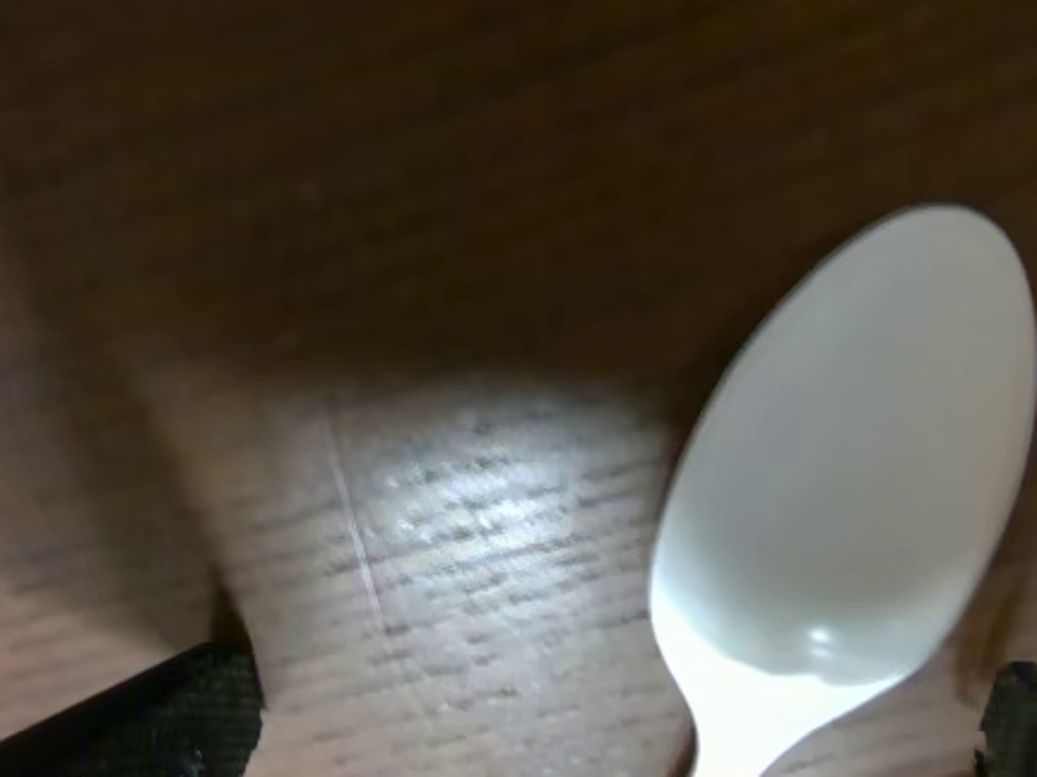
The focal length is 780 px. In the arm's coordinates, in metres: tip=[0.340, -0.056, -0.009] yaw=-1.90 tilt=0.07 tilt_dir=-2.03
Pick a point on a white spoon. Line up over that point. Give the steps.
White spoon: pixel (848, 477)
Going straight down, the gripper lands at: (609, 690)
Gap right in the image ≈ 0.025 m
Gap up in the image ≈ 0.031 m
Image right, in the arm's axes = (cos(yaw), sin(yaw)) = (cos(-1.90), sin(-1.90)) = (-0.323, -0.946)
Image up, in the arm's axes = (-sin(yaw), cos(yaw)) = (0.946, -0.323)
Move = gap right × image right + gap up × image up = 0.025 × (-0.323, -0.946) + 0.031 × (0.946, -0.323) = (0.021, -0.034) m
Target = tip + move = (0.340, -0.056) + (0.021, -0.034) = (0.361, -0.090) m
Distance to move = √(0.021² + (-0.034)²) = 0.040 m
Lined up already (within 0.02 m)? 0.040 ≥ 0.02, so no
